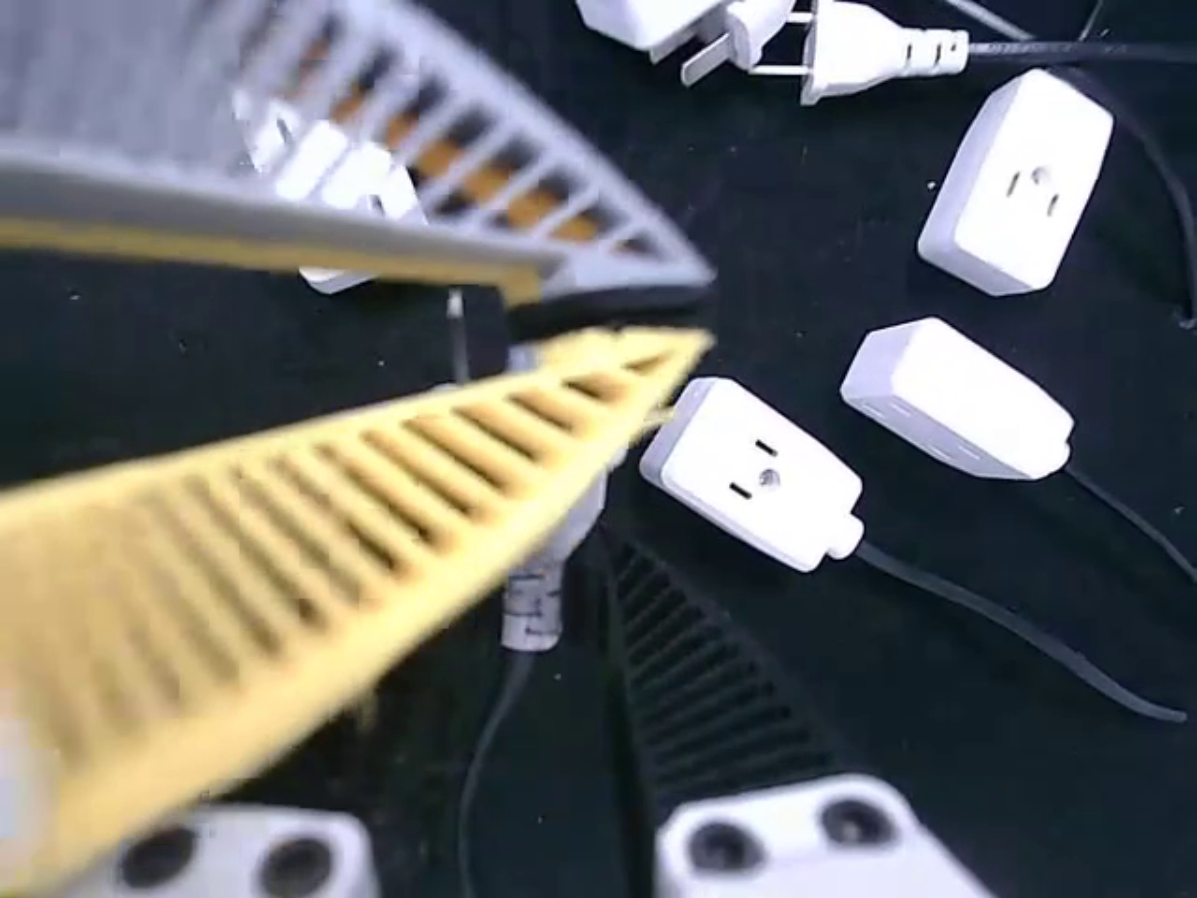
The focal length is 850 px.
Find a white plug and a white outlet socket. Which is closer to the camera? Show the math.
White plug: pixel (537, 573), depth ≈ 12.0 cm
White outlet socket: pixel (760, 468), depth ≈ 20.1 cm
Comparison: 12.0 < 20.1
Closer to the camera: white plug
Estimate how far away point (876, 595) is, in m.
0.230
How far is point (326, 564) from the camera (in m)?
0.056
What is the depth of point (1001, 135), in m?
0.209
